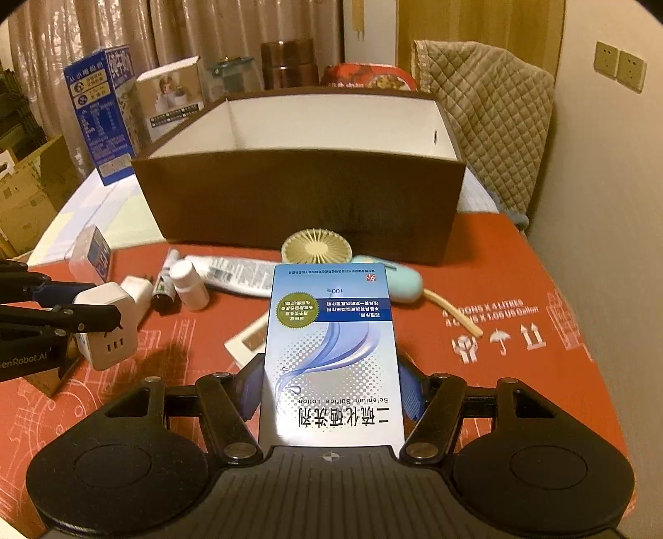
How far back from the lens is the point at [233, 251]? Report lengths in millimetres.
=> Roughly 341mm.
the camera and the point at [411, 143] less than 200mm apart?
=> No.
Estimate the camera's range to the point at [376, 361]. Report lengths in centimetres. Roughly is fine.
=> Roughly 13cm.
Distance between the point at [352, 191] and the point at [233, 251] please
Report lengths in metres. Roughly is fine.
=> Roughly 0.16m.
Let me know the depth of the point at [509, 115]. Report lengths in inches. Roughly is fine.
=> Roughly 24in.
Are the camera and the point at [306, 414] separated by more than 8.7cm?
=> Yes.
